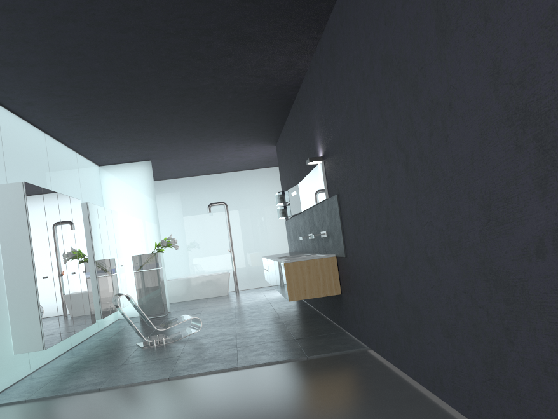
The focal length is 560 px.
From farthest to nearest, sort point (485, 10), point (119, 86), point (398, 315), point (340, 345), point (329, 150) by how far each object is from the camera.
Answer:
point (119, 86)
point (329, 150)
point (340, 345)
point (398, 315)
point (485, 10)

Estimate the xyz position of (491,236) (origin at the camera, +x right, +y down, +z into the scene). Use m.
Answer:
(1.17, 0.15, 3.07)

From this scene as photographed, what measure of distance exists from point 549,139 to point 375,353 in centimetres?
422

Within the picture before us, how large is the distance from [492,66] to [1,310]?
6.56 m

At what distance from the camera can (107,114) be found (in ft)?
30.7

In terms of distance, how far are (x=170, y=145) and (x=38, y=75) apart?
5.45 metres

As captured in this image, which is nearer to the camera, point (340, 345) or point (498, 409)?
point (498, 409)

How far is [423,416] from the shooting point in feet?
12.9

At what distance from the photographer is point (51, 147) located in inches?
404

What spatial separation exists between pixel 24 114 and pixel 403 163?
6.55 metres

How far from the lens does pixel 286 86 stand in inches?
356

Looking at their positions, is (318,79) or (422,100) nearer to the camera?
(422,100)

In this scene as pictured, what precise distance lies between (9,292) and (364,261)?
4610 millimetres

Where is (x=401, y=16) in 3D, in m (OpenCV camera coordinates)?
(0.88, -1.38, 4.09)

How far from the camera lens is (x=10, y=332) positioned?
729 cm

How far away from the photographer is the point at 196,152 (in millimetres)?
13888

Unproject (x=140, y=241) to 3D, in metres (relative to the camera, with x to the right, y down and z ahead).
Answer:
(-3.39, 0.80, 13.88)

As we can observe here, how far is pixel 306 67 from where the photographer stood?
815 cm

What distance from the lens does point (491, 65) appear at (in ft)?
9.40

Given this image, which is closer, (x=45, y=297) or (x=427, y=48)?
(x=427, y=48)

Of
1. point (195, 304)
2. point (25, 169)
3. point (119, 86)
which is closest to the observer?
point (119, 86)

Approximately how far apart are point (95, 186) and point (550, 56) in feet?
39.8

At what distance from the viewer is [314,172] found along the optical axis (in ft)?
28.2
